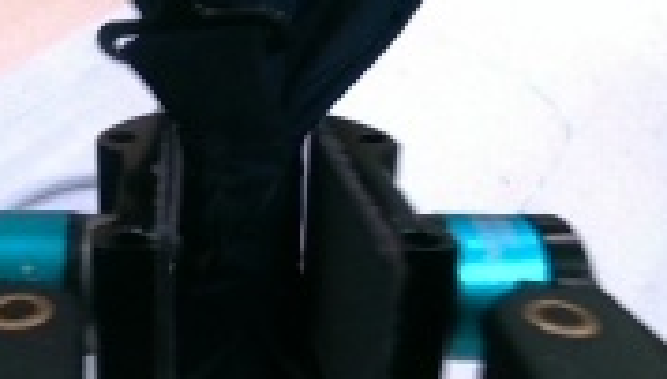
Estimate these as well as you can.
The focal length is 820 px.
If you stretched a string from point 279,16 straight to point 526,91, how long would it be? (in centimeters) 35.5 centimeters.
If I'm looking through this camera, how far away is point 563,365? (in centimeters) 6.8 centimeters.
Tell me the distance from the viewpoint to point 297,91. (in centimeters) 9.6 centimeters.
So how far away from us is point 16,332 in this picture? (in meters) 0.065 meters.
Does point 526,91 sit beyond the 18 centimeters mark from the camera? Yes.
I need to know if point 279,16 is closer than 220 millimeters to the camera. Yes.
